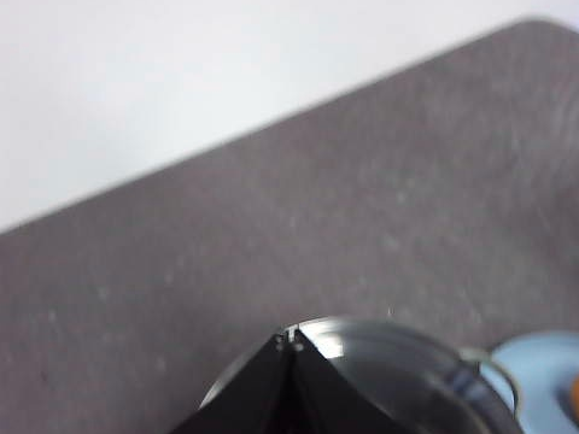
sensor-to-point (263, 151) distance: 87.2 centimetres.
depth at point (299, 41): 85.1 centimetres.
depth reading for point (372, 363): 48.3 centimetres.
foreground pick, point (229, 253) vs point (508, 45): Point (229, 253).
closer one (point (374, 107), point (257, 203)): Point (257, 203).
straight-line distance point (263, 151) to point (374, 107): 20.7 centimetres.
Euclidean point (257, 203)–point (508, 45): 58.8 centimetres.
